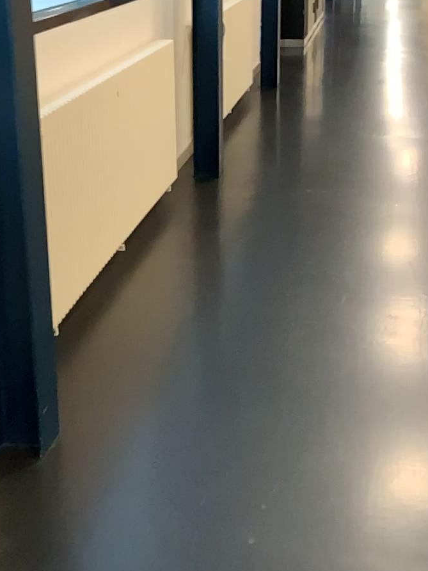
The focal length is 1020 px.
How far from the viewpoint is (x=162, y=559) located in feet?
8.01

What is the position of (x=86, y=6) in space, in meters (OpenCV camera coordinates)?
(-0.52, -1.14, 4.10)

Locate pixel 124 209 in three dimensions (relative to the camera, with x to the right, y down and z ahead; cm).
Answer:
(-41, -35, 464)

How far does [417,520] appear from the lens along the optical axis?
2583 millimetres

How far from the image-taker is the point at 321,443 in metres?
2.95

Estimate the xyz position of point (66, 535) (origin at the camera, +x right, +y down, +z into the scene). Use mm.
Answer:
(-363, 614, 2541)

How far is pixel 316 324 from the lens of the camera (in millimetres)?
3772

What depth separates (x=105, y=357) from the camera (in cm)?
354

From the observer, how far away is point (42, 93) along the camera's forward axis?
367 centimetres

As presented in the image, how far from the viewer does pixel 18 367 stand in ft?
9.24

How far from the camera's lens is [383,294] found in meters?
4.03

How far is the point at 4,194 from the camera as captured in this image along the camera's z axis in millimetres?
2672
